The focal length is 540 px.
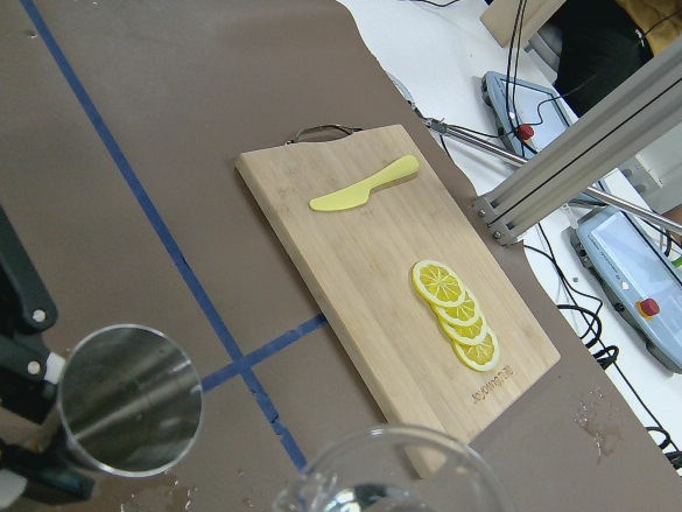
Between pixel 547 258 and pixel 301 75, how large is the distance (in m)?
0.510

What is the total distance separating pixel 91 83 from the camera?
0.482 metres

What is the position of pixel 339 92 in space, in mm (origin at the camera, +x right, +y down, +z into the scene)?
(-1, -199, 658)

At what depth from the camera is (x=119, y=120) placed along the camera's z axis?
477mm

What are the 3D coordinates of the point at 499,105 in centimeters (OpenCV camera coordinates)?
(29.8, -28.3, 101.5)

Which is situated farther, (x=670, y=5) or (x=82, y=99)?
(x=670, y=5)

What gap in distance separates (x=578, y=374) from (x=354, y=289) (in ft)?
1.006

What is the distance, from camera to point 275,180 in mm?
510

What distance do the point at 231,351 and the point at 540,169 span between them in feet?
1.271

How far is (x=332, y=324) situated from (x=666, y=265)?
83.5cm

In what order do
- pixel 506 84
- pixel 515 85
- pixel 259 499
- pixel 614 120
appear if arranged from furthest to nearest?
1. pixel 515 85
2. pixel 506 84
3. pixel 614 120
4. pixel 259 499

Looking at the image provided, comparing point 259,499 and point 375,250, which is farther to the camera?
point 375,250

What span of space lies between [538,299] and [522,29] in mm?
800

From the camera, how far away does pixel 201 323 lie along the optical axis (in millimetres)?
419

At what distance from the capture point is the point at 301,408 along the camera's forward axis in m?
0.426

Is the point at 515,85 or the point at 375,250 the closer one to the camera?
the point at 375,250

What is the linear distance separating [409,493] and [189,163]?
0.345 metres

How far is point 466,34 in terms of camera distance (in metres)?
1.159

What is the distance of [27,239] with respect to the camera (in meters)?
0.385

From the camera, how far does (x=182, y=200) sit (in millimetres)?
468

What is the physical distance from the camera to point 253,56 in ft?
2.004

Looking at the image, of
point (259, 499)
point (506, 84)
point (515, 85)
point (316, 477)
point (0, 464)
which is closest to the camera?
point (0, 464)

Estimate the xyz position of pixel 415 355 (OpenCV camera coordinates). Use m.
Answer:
(0.068, 0.090, 0.488)
